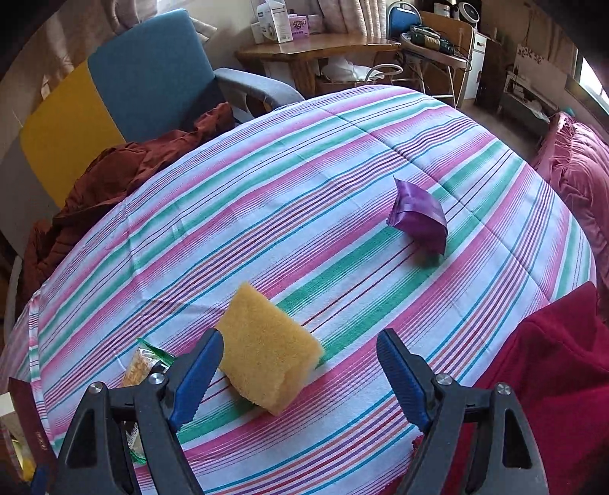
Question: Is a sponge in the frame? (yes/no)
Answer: yes

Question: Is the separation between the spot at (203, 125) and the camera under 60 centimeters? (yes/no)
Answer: yes

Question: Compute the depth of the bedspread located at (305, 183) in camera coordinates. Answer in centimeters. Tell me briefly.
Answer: 23.0 centimeters or so.

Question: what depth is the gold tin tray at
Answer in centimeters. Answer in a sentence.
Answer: This image doesn't seem to have a gold tin tray in it.

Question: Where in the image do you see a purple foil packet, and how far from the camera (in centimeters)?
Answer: (419, 217), 16.0 centimeters

